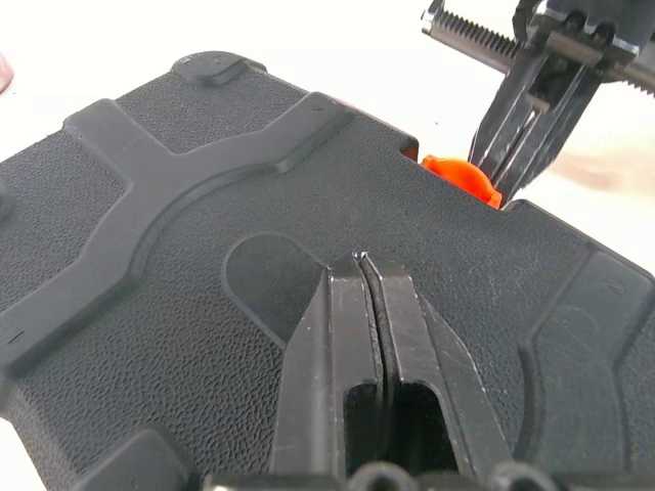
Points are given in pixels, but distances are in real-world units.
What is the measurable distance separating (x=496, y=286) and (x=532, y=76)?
0.080m

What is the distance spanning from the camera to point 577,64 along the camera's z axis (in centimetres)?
13.4

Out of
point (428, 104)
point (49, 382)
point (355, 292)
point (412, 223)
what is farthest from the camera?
point (428, 104)

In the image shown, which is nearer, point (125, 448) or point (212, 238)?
point (125, 448)

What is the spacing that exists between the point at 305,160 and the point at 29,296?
8.6 centimetres

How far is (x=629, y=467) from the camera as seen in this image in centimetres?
8.5

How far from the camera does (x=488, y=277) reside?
10.9 cm

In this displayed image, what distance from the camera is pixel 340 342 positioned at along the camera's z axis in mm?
62

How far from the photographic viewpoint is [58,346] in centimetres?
9.7

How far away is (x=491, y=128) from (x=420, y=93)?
10.2 cm

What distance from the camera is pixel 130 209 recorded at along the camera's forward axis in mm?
118

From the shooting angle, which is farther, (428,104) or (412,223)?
(428,104)

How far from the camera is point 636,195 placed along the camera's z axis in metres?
0.190

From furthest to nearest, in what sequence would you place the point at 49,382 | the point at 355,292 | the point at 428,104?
the point at 428,104, the point at 49,382, the point at 355,292

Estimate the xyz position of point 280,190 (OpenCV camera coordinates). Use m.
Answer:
(-0.014, -0.017, 0.125)

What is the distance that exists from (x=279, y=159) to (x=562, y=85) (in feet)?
0.324

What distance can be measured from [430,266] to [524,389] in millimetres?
37

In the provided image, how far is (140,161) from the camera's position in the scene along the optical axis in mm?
129

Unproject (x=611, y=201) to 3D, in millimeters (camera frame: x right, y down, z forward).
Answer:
(134, -22, 188)

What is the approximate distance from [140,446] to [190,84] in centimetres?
12.5

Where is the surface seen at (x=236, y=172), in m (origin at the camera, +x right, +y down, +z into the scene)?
(-0.028, -0.023, 0.126)

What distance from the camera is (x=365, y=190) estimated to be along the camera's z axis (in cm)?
12.5

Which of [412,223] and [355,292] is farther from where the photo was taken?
[412,223]
